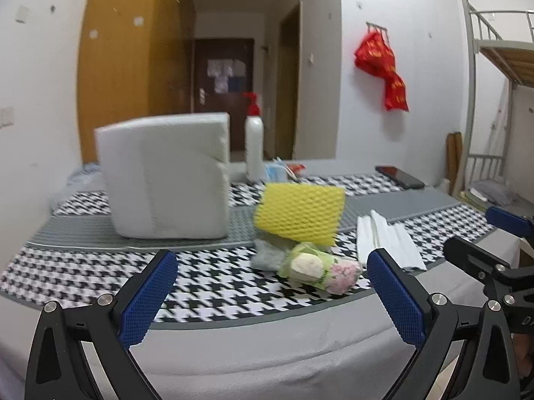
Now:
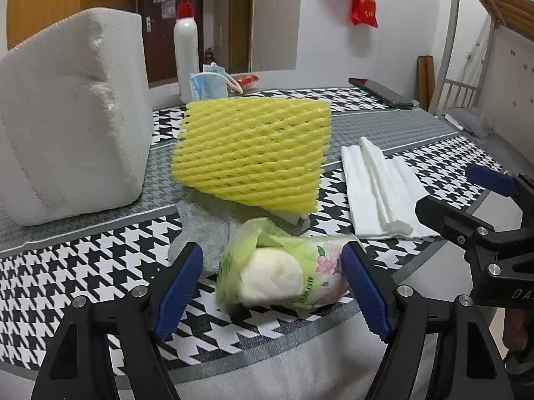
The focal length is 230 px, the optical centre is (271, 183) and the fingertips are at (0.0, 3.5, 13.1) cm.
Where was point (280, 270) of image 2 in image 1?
[311, 262]
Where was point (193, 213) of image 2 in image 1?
[265, 245]
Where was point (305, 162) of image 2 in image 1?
[329, 219]
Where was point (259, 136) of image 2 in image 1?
[307, 205]
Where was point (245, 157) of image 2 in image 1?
[298, 215]
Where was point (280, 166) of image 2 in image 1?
[316, 220]
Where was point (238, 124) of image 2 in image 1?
[295, 198]
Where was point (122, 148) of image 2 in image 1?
[225, 202]
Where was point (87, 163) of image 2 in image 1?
[201, 207]
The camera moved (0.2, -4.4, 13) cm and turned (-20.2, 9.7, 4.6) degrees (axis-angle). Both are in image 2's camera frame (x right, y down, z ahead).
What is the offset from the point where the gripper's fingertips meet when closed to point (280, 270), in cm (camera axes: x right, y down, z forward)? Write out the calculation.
Same point in image 1: (311, 262)
Lens distortion: small
With the camera's turn undone = (311, 262) rotated by (20.2, -9.7, -4.6) degrees = (273, 176)
Parallax in y = 176 - 270 = -94 px
Pixels from centre = 176 - 183 = -7 px
Depth = (focal length × move down - pixels from centre × move ahead) / parallax = (230 × (-4.4) - (-7) × 13) / (-94) = (-1012 - (-91)) / (-94) = -921 / (-94) = 9.8 cm
Right of the camera ≈ 0.4 cm
Down from the camera ≈ 3.9 cm
Offset = (right, down, depth) - fingertips = (0.4, 3.9, 9.8) - (0.0, 3.5, 13.1) = (0.4, 0.4, -3.3) cm
Between the fingers? maybe
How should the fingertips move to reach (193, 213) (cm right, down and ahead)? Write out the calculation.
Same point in image 1: (265, 245)
Lens distortion: small
With the camera's turn undone = (265, 245) rotated by (20.2, -9.7, -4.6) degrees = (228, 165)
Parallax in y = 165 - 213 = -48 px
Pixels from centre = 165 - 183 = -18 px
Depth = (focal length × move down - pixels from centre × move ahead) / parallax = (230 × (-4.4) - (-18) × 13) / (-48) = (-1012 - (-234)) / (-48) = -778 / (-48) = 16.2 cm
Right of the camera ≈ -5.7 cm
Down from the camera ≈ 2.2 cm
Offset = (right, down, depth) - fingertips = (-5.7, 2.2, 16.2) - (0.0, 3.5, 13.1) = (-5.7, -1.3, 3.1) cm
Between the fingers? no
